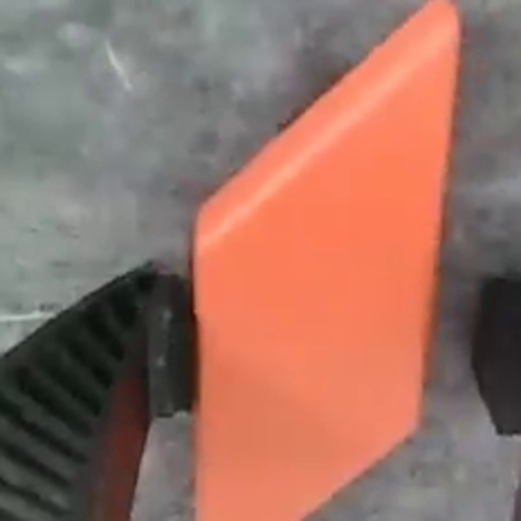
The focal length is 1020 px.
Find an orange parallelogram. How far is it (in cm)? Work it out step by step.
Location: (324, 286)
Opposite edges: (194, 280), (433, 305)
Size in pixels = sqrt((433 - 194)**2 + (305 - 280)**2) = 240 px
Real size ~ 2.5 cm
Depth = focal length * real size / size in pixels = 1020 * 2.5 / 240 = 10.6 cm
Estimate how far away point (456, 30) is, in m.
0.10
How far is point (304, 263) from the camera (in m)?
0.10
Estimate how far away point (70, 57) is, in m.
0.10
